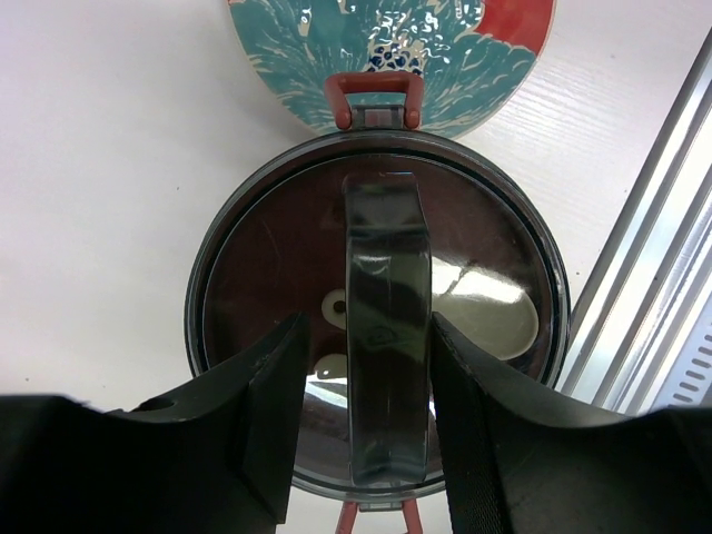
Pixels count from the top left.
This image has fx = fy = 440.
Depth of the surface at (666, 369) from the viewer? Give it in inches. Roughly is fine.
14 in
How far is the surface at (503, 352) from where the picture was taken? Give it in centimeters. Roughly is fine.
17 cm
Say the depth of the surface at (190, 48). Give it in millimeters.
301 mm
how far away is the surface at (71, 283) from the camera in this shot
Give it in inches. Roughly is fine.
13 in
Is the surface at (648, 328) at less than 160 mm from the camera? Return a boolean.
false
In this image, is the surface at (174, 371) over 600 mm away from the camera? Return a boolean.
false
